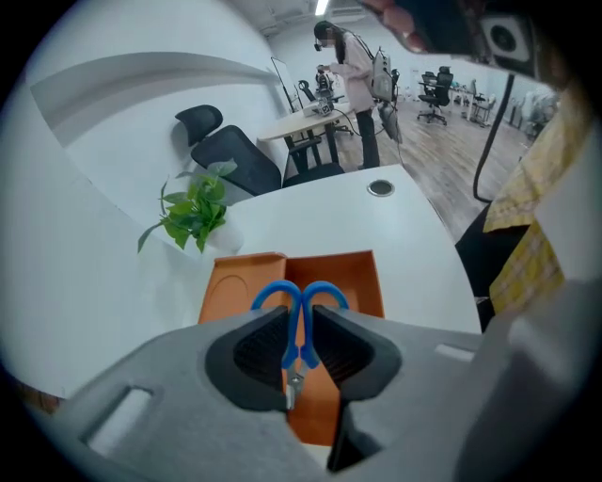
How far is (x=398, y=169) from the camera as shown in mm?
305

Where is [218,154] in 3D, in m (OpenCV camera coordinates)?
(-0.397, -0.412, 0.580)

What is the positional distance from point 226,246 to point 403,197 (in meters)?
0.417

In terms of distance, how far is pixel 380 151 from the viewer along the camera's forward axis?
4.531 feet

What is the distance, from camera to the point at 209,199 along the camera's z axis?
26.7 centimetres

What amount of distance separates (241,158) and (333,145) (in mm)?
756

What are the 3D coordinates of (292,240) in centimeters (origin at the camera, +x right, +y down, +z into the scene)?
(-1.7, 0.4, 30.6)

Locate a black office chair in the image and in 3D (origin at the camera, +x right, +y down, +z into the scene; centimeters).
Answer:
(231, 155), at (-36.2, -44.4, 65.2)

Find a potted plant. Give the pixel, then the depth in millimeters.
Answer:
[193,212], 269 millimeters

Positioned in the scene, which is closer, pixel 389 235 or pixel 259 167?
pixel 389 235

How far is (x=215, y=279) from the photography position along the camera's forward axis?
22.2 cm

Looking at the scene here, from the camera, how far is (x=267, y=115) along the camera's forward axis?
1.525 meters

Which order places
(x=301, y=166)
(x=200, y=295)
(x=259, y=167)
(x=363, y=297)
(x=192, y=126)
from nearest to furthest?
1. (x=363, y=297)
2. (x=200, y=295)
3. (x=192, y=126)
4. (x=259, y=167)
5. (x=301, y=166)

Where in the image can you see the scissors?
(299, 320)

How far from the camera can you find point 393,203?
0.262 m

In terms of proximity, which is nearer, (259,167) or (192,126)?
(192,126)

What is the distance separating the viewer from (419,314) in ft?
0.491

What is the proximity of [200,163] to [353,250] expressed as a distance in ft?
2.133

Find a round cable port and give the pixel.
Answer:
[380,187]

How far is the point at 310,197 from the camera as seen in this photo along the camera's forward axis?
361 millimetres

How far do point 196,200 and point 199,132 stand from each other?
576 mm
